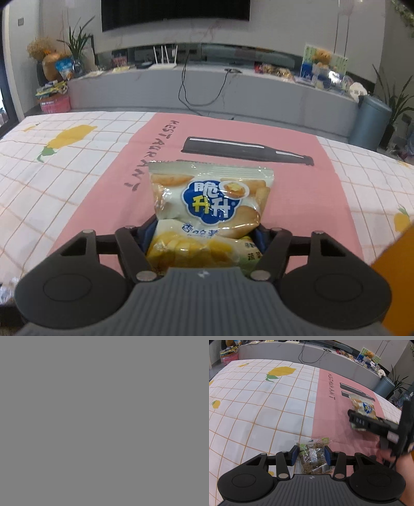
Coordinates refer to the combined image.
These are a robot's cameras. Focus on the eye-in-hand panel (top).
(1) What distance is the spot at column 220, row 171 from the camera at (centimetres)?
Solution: 13.1 centimetres
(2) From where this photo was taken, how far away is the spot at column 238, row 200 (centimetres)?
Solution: 11.3 centimetres
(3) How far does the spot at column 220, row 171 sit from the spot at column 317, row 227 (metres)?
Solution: 0.112 metres
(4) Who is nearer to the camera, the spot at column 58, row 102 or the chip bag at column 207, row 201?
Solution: the chip bag at column 207, row 201
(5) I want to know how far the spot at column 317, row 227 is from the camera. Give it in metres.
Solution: 0.156 metres
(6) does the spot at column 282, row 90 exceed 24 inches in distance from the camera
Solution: yes
